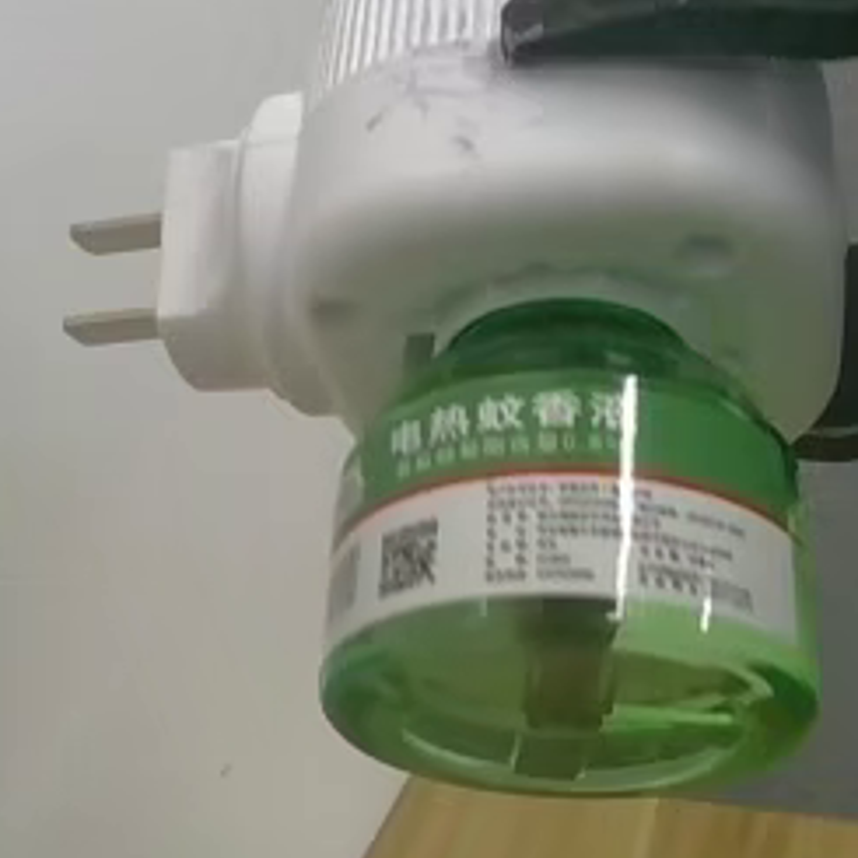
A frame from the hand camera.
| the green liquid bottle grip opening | 3 cm. |
